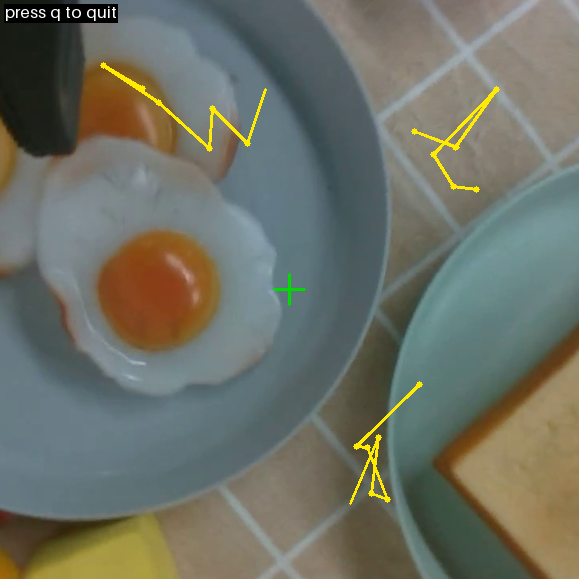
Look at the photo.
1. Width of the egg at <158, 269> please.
3.5 in
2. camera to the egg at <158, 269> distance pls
9.0 in
